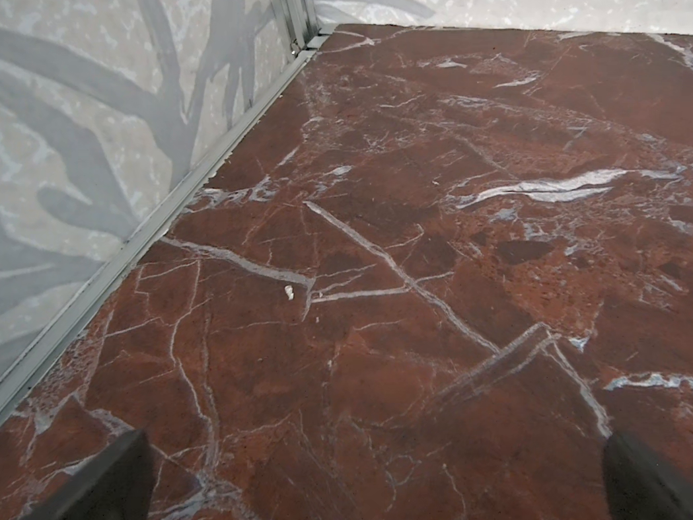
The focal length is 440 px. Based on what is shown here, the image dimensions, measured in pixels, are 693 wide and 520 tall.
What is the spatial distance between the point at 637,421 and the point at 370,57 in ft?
1.046

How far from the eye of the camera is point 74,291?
33.4 cm

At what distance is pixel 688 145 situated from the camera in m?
0.245

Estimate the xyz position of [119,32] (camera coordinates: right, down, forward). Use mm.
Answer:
(-162, -155, 320)

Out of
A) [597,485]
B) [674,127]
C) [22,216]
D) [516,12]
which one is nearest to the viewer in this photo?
[597,485]

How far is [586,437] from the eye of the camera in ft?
0.554

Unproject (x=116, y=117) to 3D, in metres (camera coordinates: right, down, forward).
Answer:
(-0.168, -0.100, 0.334)

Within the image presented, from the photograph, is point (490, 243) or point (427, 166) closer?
point (490, 243)

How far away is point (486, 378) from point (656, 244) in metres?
0.111

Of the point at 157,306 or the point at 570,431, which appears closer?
the point at 570,431

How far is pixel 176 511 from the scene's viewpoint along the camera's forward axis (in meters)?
0.185

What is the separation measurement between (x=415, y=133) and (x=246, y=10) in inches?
9.42

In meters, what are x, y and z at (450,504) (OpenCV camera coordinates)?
(0.038, 0.080, 0.166)

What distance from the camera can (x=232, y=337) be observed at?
0.747 ft

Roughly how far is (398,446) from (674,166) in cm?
21.3

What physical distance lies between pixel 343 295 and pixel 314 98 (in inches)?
7.29

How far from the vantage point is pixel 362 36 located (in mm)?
405

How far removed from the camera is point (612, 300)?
0.652 feet

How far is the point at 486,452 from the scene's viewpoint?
174 millimetres

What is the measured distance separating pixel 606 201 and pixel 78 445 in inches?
10.94

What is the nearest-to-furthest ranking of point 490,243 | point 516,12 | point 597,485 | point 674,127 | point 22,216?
point 597,485 < point 490,243 < point 674,127 < point 22,216 < point 516,12

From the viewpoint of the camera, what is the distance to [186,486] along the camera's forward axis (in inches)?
7.50
